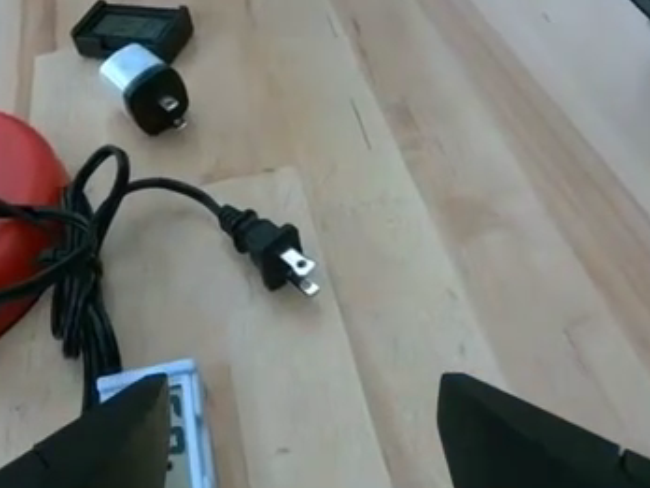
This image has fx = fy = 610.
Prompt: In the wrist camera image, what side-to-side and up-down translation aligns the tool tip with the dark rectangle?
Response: You'd go 7.8 cm to the left and 7.7 cm up.

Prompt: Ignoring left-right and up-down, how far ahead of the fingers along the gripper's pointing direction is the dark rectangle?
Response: 26.8 cm along the approach axis.

